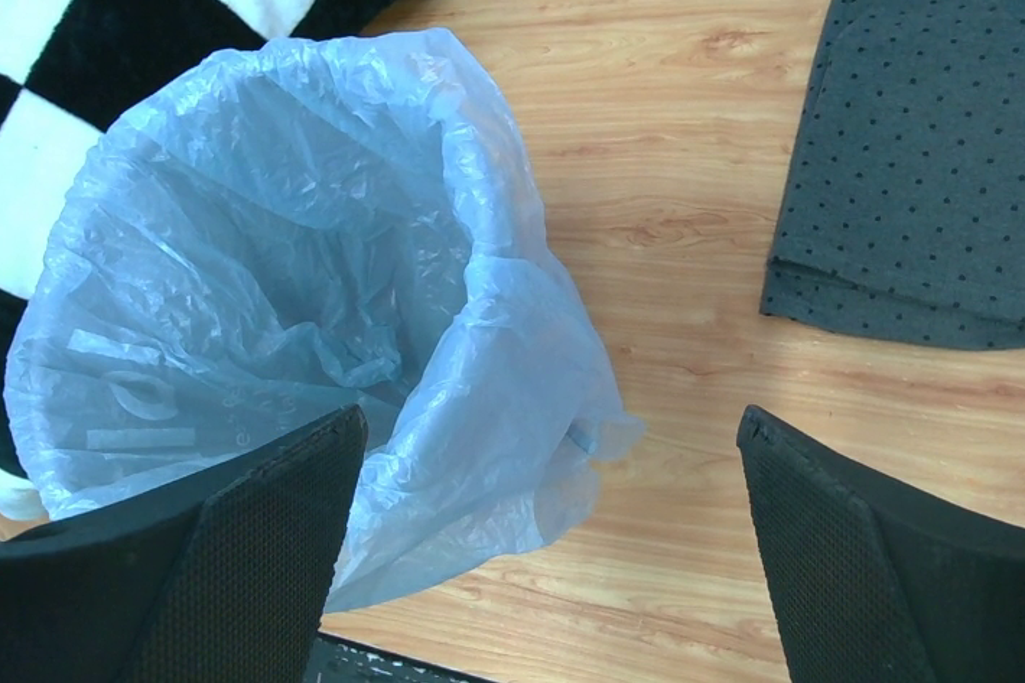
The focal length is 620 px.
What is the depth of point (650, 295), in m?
0.506
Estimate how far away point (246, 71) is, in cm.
30.6
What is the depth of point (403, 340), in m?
0.456
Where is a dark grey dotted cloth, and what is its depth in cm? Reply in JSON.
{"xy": [956, 244], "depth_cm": 42.6}
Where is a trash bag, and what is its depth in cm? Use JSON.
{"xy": [302, 266], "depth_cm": 40.0}
